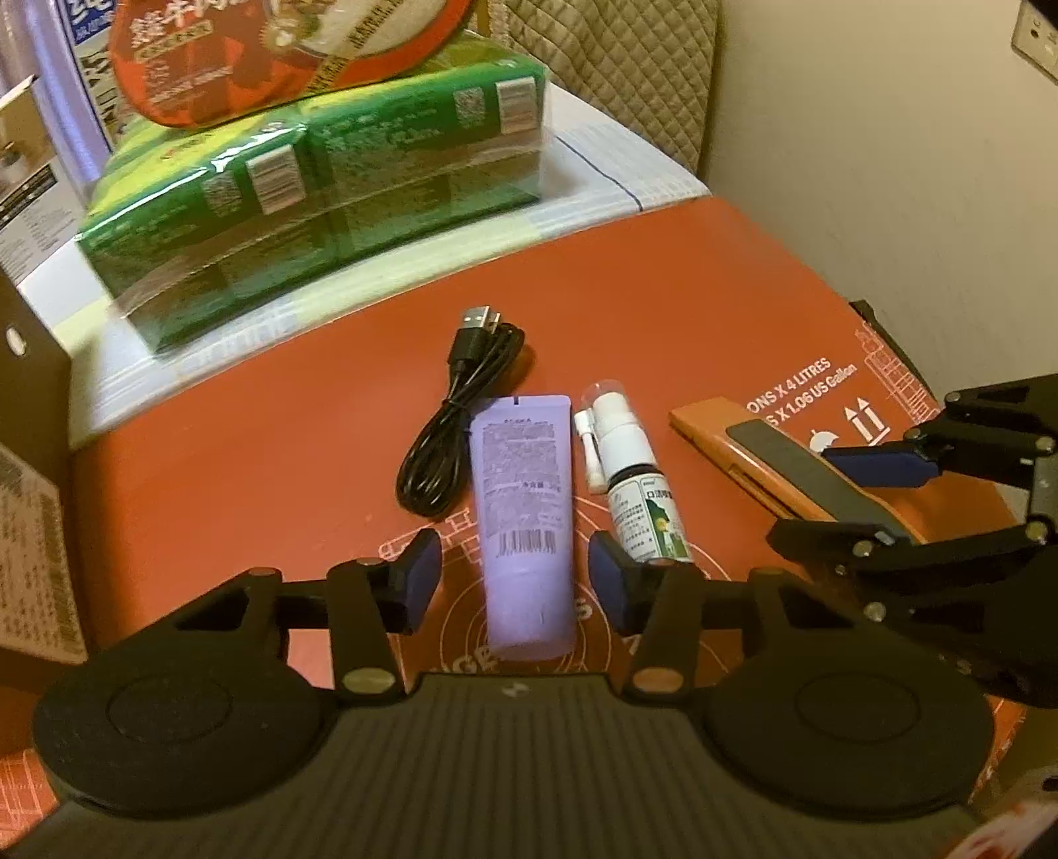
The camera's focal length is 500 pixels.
[INFO] the lavender tube width (real): 33 mm
[INFO] estimated depth of the small spray bottle: 171 mm
[INFO] the lavender tube camera distance: 164 mm
[INFO] direct distance the lavender tube near (528, 522)–the small spray bottle near (637, 491): 41 mm
